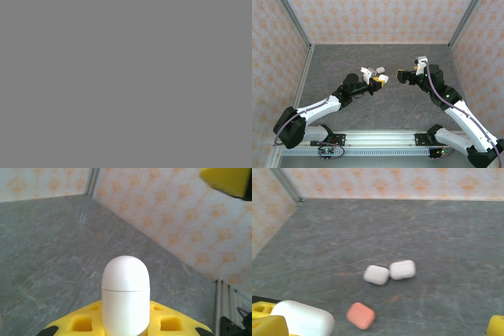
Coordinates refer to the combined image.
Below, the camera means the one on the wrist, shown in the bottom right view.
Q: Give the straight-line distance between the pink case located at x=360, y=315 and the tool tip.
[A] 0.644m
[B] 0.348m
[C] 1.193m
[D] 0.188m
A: [B] 0.348m
